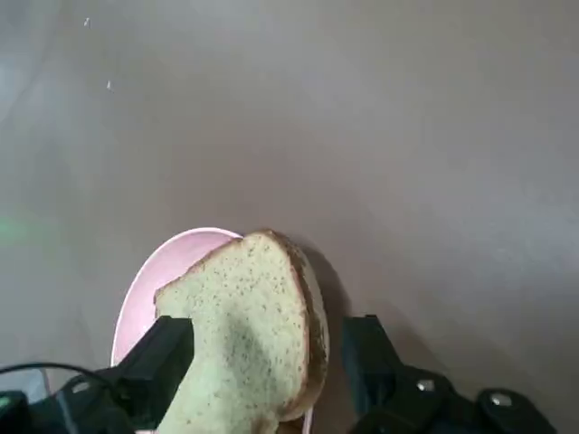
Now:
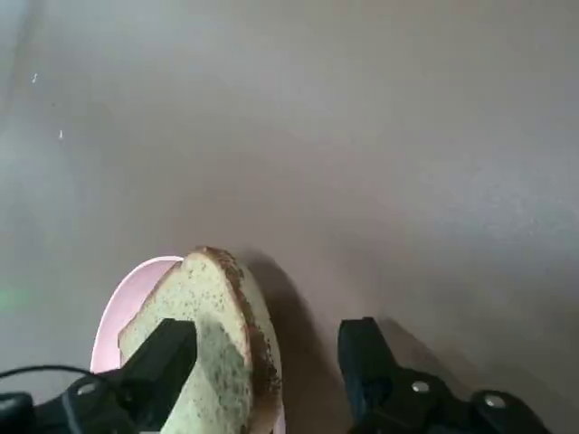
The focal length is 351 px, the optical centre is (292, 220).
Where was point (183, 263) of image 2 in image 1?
[243, 240]
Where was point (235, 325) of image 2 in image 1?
[294, 309]
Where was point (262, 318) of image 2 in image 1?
[318, 307]
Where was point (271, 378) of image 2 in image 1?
[322, 361]
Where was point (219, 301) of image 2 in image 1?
[279, 283]
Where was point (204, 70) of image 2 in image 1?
[275, 52]
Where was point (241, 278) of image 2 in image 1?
[303, 267]
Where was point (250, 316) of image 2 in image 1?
[310, 303]
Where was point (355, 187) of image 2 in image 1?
[416, 199]
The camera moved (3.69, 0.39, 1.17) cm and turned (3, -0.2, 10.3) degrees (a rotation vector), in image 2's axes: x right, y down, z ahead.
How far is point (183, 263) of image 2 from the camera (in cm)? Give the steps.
Same point in image 1: (243, 240)
Lens distortion: small
Corrected for the turn = (243, 240) rotated by (-3, 0.2, -10.3) degrees = (250, 267)
Parallax in x = 250 - 183 = 67 px
Pixels from centre = 250 - 292 = -42 px
Depth = (focal length * move right - pixels from centre * move ahead) / parallax = (351 * 3.69 - (-42) * 1.17) / 67 = (1295.19 - (-49.14)) / 67 = 1344.33 / 67 = 20.1 cm
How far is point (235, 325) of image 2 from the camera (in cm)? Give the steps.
Same point in image 1: (294, 309)
Lens distortion: small
Corrected for the turn = (294, 309) rotated by (-3, 0.2, -10.3) degrees = (313, 327)
Parallax in x = 313 - 235 = 78 px
Pixels from centre = 313 - 292 = 21 px
Depth = (focal length * move right - pixels from centre * move ahead) / parallax = (351 * 3.69 - 21 * 1.17) / 78 = (1295.19 - 24.57) / 78 = 1270.62 / 78 = 16.3 cm
